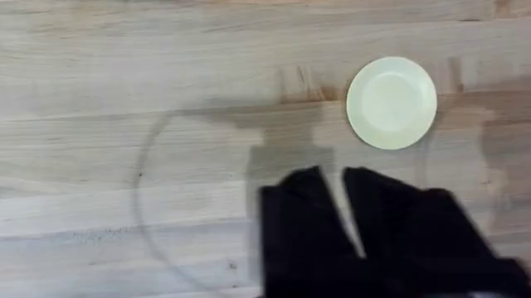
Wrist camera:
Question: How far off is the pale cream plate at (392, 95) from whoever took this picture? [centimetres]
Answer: ~38.2 centimetres

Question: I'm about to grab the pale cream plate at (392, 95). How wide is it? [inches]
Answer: ~4.5 inches

